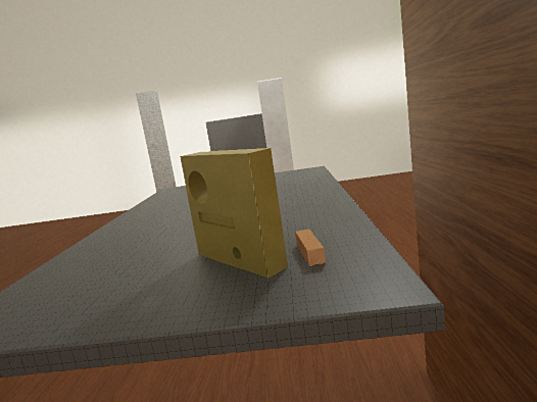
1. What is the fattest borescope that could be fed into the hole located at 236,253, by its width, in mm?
18 millimetres
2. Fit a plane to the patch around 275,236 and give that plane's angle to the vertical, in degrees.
0 degrees
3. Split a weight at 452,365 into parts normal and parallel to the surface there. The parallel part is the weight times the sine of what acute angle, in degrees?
90 degrees
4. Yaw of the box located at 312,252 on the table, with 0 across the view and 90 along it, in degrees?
83 degrees
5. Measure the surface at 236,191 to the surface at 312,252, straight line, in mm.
125 millimetres
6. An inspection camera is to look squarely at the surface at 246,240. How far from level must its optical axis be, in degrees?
0 degrees
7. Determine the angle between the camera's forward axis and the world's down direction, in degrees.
76 degrees
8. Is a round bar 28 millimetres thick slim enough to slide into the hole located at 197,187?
yes
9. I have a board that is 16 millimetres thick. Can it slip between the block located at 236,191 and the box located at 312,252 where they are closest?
yes
